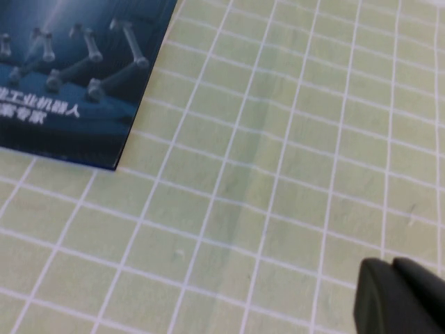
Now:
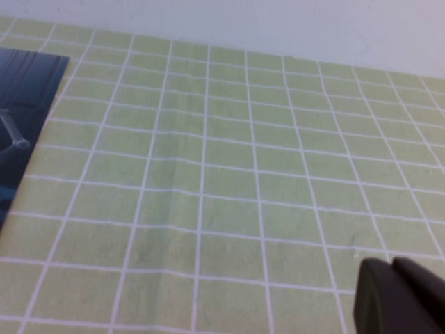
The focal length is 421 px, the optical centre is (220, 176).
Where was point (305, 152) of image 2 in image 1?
[394, 113]
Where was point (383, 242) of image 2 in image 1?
[440, 216]
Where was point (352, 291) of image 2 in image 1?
[397, 254]
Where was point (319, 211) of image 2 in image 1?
[389, 176]
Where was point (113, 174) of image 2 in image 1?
[214, 107]
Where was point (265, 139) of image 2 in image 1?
[358, 91]
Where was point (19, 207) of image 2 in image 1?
[137, 126]
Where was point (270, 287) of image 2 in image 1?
[327, 235]
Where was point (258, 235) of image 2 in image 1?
[327, 188]
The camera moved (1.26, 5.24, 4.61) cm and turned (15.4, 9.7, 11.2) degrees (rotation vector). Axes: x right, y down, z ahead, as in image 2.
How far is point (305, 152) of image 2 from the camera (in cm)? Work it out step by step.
Match in image 1: (394, 113)
Lens distortion: small
Corrected for the turn = (394, 113) rotated by (-15.4, -9.7, -11.2) degrees = (310, 203)
Shift in y = 203 - 152 = 51 px
Pixels from centre = 203 - 176 = 27 px
Depth = (focal length * move down - pixels from centre * move ahead) / shift = (421 * 5.24 - 27 * 4.61) / 51 = (2206.04 - 124.47) / 51 = 2081.57 / 51 = 40.8 cm
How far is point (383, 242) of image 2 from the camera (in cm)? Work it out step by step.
Match in image 1: (440, 216)
Lens distortion: small
Corrected for the turn = (440, 216) rotated by (-15.4, -9.7, -11.2) degrees = (378, 291)
Shift in y = 291 - 242 = 49 px
Pixels from centre = 291 - 176 = 115 px
Depth = (focal length * move down - pixels from centre * move ahead) / shift = (421 * 5.24 - 115 * 4.61) / 49 = (2206.04 - 530.15) / 49 = 1675.89 / 49 = 34.2 cm
